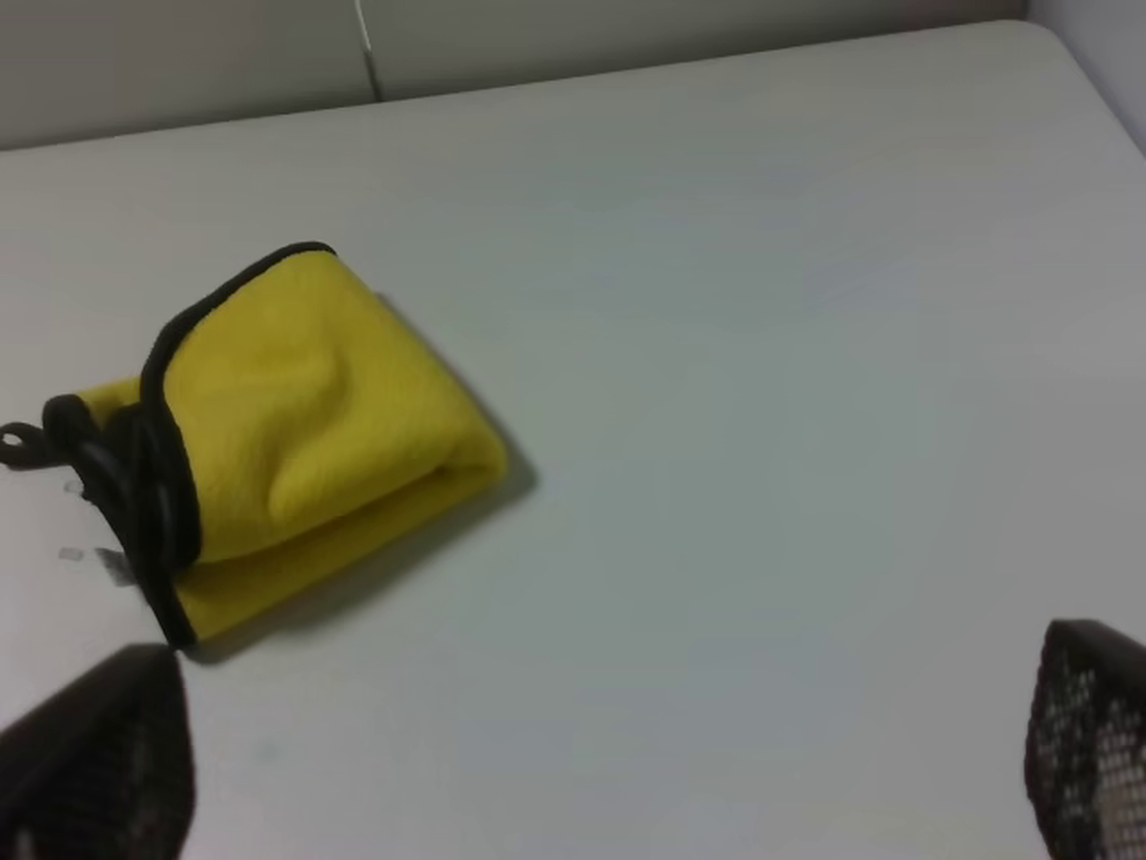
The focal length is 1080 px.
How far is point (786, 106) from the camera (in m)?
0.602
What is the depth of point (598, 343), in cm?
50.0
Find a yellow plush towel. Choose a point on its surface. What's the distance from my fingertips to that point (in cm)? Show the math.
Where the fingertips would meet: at (610, 712), depth ≈ 12.0 cm
Yellow plush towel: at (294, 455), depth ≈ 40.5 cm
Ahead = object depth − fingertip depth = 40.5 − 12.0 = 28.5 cm
Right of the fingertips ≈ -10.7 cm
Down from the fingertips ≈ -2.3 cm
Distance = √(ahead² + right² + down²) = √(28.5² + (-10.7)² + (-2.3)²) = 30.5 cm
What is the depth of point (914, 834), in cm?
34.7
